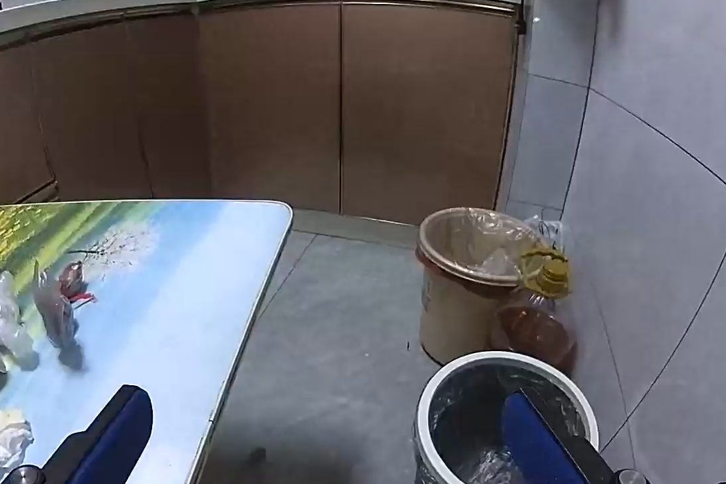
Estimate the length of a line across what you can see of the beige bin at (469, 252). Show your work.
True size ≈ 34.1 cm
Edge pixels: (424, 350), (490, 211)
Size in the image = √((490 − 424)² + (350 − 211)²) = 154 px
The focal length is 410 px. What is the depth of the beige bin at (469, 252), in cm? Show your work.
Depth = focal length × true size / size in the image = 410 × 34.1 / 154 = 90.8 cm
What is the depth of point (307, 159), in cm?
118.4
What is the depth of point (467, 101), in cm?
94.2
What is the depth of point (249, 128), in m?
1.18
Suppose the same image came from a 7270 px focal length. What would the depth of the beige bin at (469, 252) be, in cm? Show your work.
Depth = focal length × true size / size in the image = 7270 × 34.1 / 154 = 1609.8 cm
